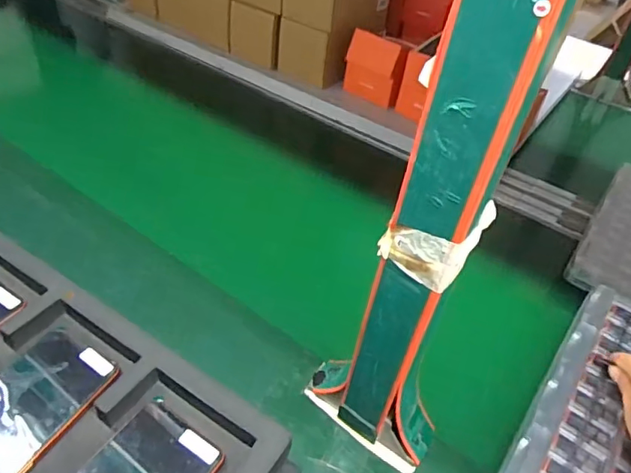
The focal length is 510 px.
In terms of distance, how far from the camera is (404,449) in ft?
1.473

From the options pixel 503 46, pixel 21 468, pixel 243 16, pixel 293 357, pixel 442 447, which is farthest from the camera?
pixel 243 16

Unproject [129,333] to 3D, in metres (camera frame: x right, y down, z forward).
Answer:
(-0.157, 0.082, 0.420)

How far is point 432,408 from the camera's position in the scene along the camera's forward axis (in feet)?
1.632

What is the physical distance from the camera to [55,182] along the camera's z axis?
73.6cm

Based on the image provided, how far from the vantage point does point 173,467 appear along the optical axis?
1.169ft

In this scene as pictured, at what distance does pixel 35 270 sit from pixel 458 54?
405 millimetres

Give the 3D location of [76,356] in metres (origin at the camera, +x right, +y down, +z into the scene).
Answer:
(-0.201, 0.100, 0.416)

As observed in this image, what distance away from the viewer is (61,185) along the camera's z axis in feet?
2.413

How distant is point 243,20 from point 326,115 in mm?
238

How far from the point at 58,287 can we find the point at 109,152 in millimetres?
780

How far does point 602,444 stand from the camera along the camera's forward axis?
0.452 m

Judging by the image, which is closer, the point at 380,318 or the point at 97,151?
the point at 380,318

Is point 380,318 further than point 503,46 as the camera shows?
Yes

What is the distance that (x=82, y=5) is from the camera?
1.208 meters

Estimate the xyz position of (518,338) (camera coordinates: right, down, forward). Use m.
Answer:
(0.232, 0.118, 0.593)

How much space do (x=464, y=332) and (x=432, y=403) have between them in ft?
0.378

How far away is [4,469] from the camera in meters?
0.344

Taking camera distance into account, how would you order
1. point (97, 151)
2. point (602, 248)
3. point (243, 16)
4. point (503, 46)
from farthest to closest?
point (97, 151) > point (243, 16) > point (602, 248) > point (503, 46)

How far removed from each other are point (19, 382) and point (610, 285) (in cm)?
61.8

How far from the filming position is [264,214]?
1.247 meters

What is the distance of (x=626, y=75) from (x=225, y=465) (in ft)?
3.650

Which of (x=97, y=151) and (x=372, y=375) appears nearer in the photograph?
(x=372, y=375)
